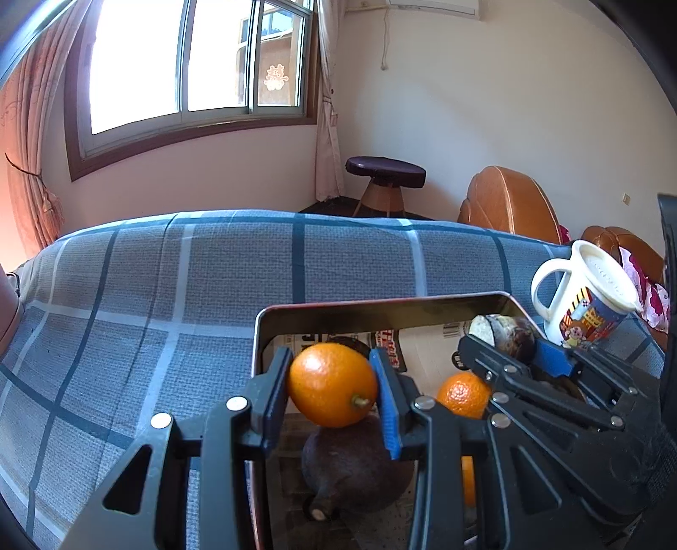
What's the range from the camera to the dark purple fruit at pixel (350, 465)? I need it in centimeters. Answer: Depth: 8.6 centimeters.
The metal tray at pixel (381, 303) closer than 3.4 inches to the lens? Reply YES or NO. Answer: NO
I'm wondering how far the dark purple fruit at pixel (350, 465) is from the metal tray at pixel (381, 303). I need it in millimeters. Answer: Best guess: 105 millimeters.
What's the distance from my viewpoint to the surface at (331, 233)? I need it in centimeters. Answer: 22.3 centimeters, roughly.
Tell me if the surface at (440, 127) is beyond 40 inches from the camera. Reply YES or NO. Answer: YES
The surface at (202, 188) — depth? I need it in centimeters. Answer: It's roughly 118.3 centimeters from the lens.
